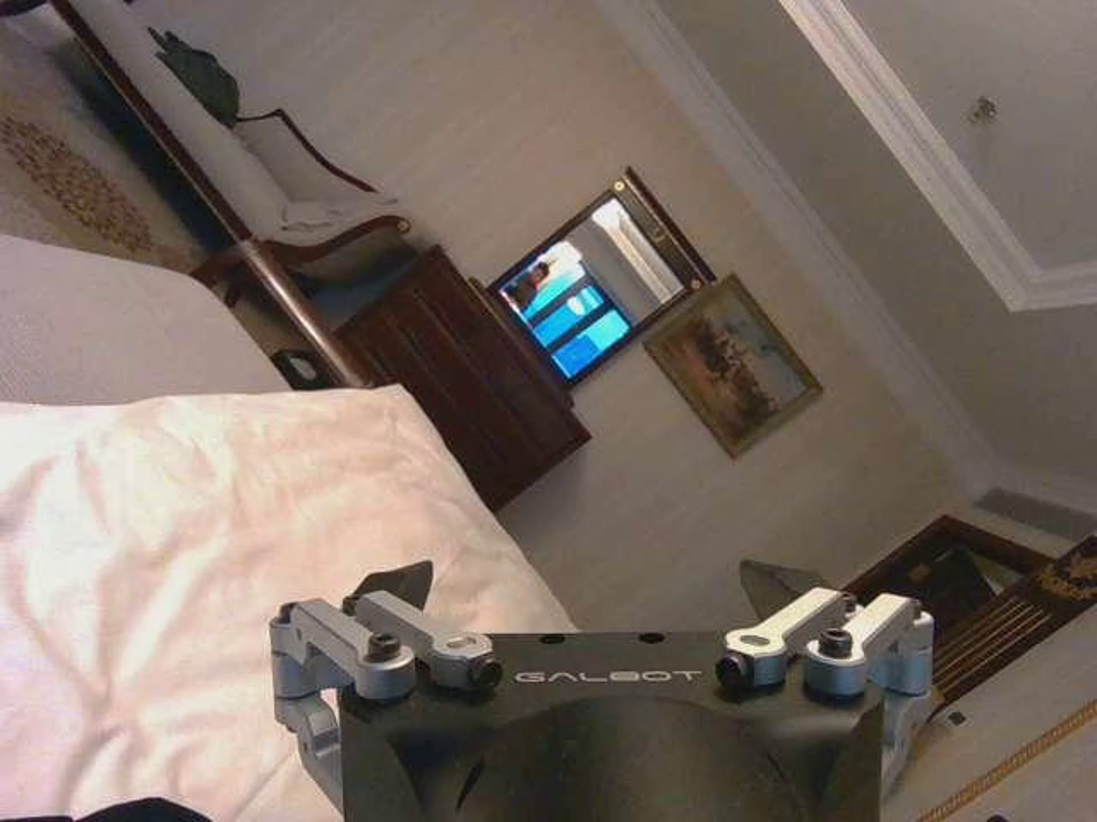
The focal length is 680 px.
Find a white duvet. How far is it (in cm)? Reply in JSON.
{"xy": [161, 521], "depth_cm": 63.6}
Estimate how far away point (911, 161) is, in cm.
251.3
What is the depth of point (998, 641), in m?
2.598
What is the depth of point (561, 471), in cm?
366.9
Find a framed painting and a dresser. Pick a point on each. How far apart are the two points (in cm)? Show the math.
Framed painting: pixel (722, 351), depth: about 359.4 cm
Dresser: pixel (436, 338), depth: about 313.0 cm
Difference across the image: about 144.2 cm
Depth difference = 359.4 - 313.0 = 46.4 cm
Distance = sqrt(difference across the image^2 + depth difference^2) = sqrt(144.2^2 + 46.4^2) = 151.5 cm
